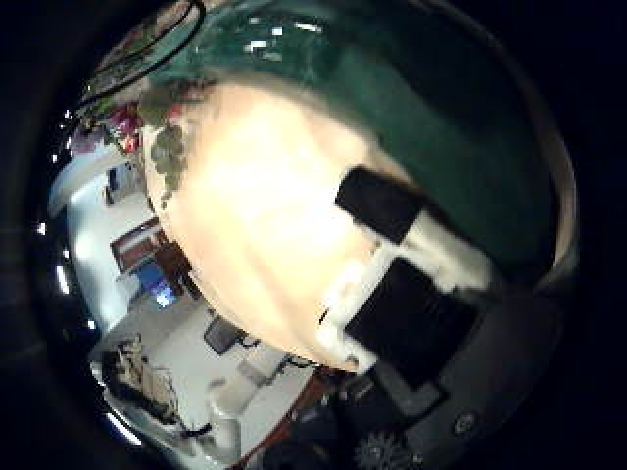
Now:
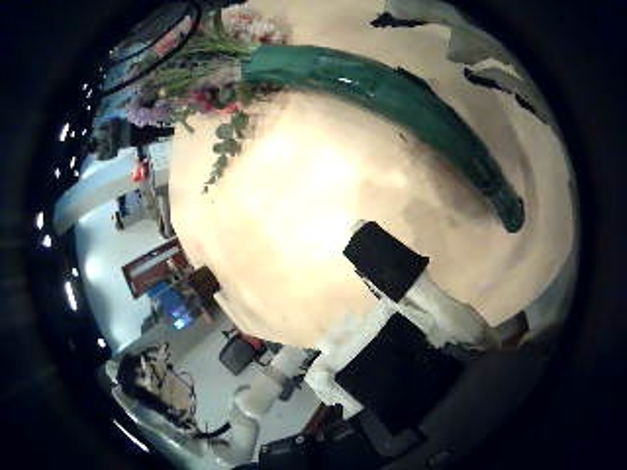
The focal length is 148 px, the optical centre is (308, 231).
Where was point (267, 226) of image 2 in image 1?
[218, 175]
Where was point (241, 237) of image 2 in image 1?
[193, 201]
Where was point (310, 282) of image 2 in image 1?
[288, 284]
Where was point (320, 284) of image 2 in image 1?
[305, 290]
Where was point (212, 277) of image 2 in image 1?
[181, 255]
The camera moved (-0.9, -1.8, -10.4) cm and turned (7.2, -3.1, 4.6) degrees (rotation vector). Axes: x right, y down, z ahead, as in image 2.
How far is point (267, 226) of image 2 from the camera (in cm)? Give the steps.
In image 1: (218, 175)
Lens distortion: too large to triangulate
Depth by eye: about 21.8 cm
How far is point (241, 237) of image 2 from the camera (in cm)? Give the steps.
In image 1: (193, 201)
Lens distortion: too large to triangulate
Depth by eye: about 26.9 cm
